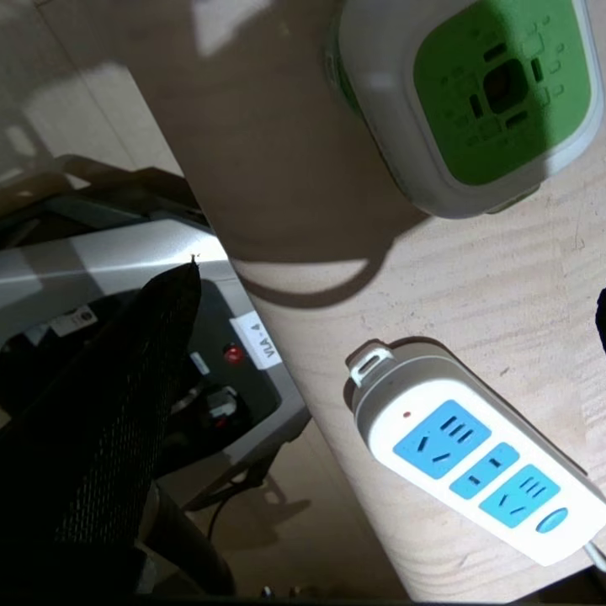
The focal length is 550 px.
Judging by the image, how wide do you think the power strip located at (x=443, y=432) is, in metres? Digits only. 0.054
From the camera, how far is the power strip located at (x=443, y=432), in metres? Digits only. 0.231
